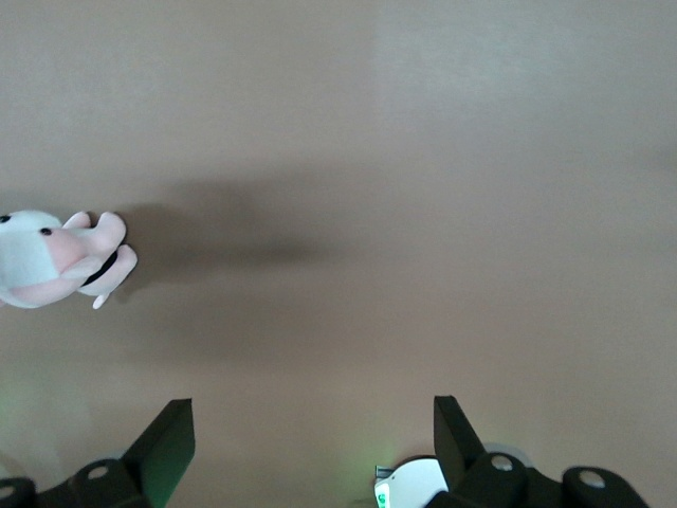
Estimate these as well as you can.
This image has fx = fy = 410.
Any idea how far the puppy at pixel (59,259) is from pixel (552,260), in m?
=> 0.623
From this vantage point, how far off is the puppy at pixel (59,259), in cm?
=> 47.5
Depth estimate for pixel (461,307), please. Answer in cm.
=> 59.2
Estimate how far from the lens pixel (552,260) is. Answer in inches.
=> 21.9
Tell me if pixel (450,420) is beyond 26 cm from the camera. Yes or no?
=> No.
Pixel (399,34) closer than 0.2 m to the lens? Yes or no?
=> No.
